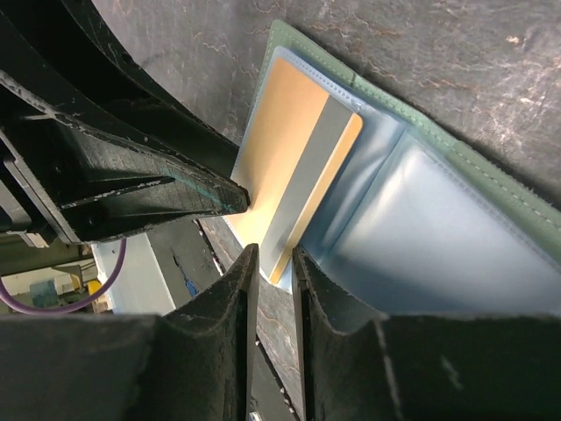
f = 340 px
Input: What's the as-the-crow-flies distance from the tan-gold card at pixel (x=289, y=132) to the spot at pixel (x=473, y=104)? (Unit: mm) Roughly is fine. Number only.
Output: 66
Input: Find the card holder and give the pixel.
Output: (x=351, y=83)
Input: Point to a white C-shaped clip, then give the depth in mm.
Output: no white C-shaped clip visible
